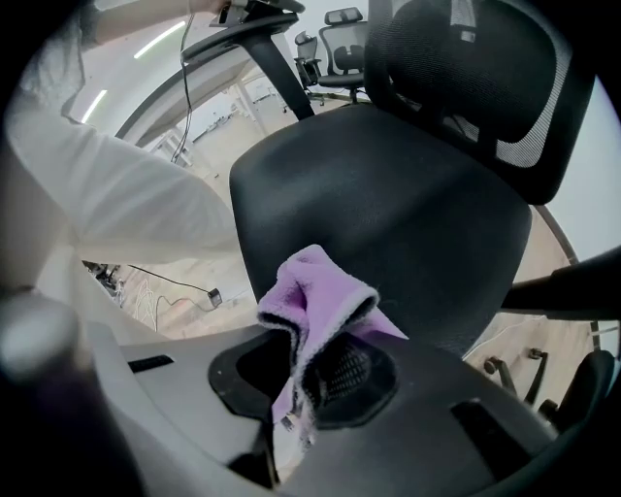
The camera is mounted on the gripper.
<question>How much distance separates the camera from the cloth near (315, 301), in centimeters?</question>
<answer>9.4 cm</answer>
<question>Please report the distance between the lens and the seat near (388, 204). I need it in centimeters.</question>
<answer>17.1 cm</answer>
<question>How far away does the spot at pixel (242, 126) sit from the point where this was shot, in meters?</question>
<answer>2.017 m</answer>
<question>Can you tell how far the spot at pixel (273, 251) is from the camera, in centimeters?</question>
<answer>18.8 cm</answer>
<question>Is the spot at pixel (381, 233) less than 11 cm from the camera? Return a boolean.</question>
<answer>false</answer>
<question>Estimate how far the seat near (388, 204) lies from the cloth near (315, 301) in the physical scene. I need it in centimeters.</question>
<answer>15.3 cm</answer>
